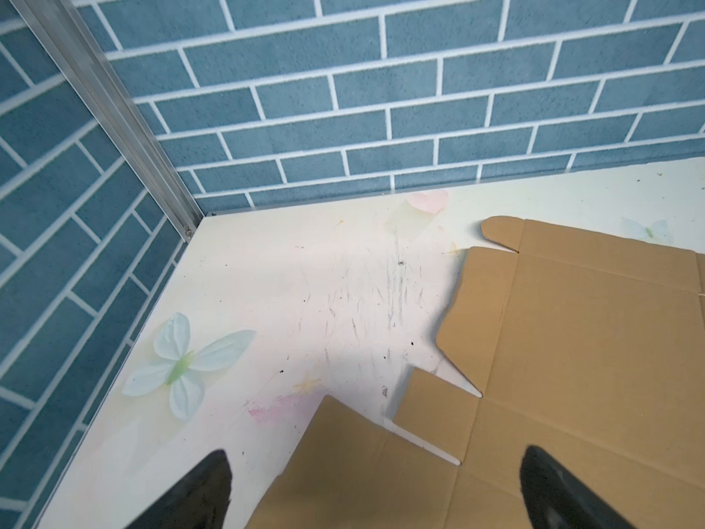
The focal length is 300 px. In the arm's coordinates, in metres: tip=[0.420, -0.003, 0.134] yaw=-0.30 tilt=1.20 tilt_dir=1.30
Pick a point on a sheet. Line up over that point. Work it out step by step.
Sheet: at (603, 366)
Going straight down, the gripper lands at: (393, 507)
Error right in the picture ≈ 0.161 m
Error up in the picture ≈ 0.077 m
Picture right, in the arm's axes = (cos(yaw), sin(yaw)) = (cos(-0.30), sin(-0.30)) = (0.955, -0.296)
Picture up, in the arm's axes = (-sin(yaw), cos(yaw)) = (0.296, 0.955)
Move = error right × picture right + error up × picture up = 0.161 × (0.955, -0.296) + 0.077 × (0.296, 0.955) = (0.177, 0.026) m
New position = tip + move = (0.420, -0.003) + (0.177, 0.026) = (0.597, 0.023) m
Length of the move = √(0.177² + 0.026²) = 0.179 m
Lined up already (within 0.02 m)? 0.179 ≥ 0.02, so no
